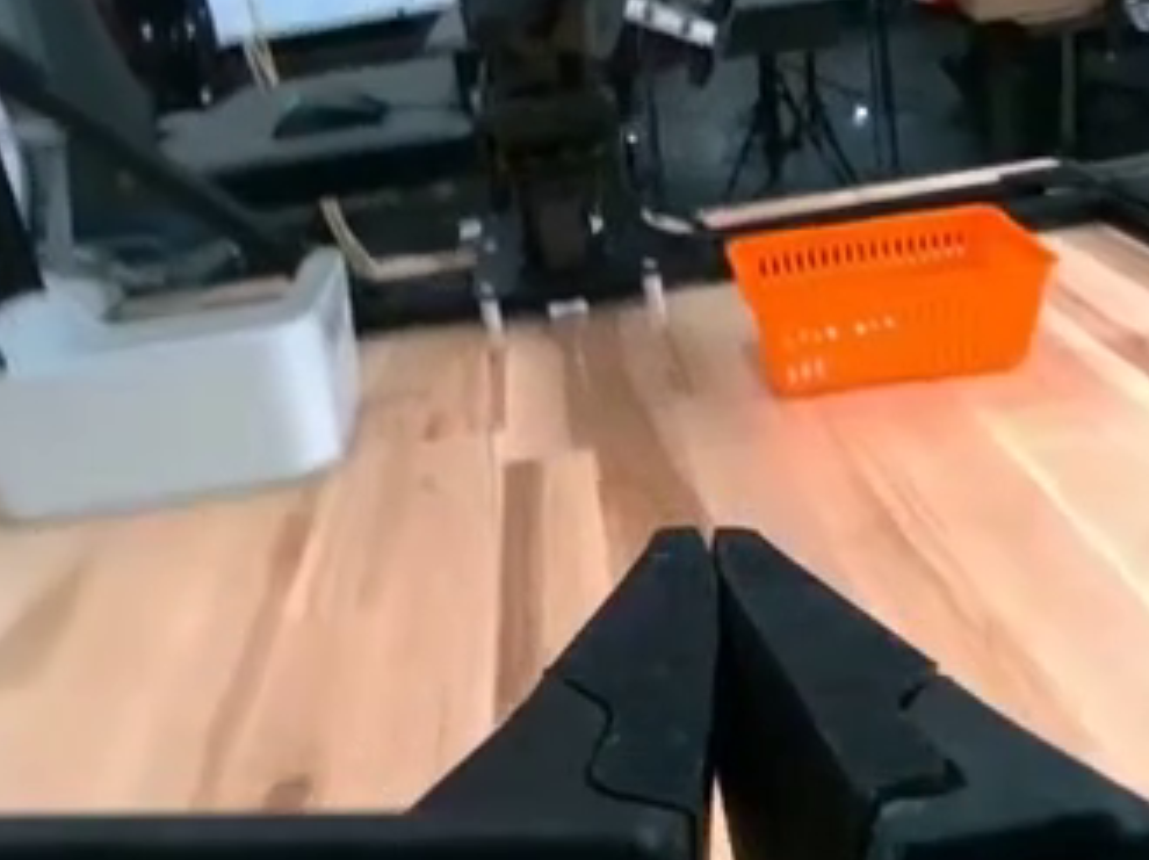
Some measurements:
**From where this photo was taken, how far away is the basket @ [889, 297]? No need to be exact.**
Roughly 55 cm.

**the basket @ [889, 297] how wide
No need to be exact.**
Probably around 14 cm.

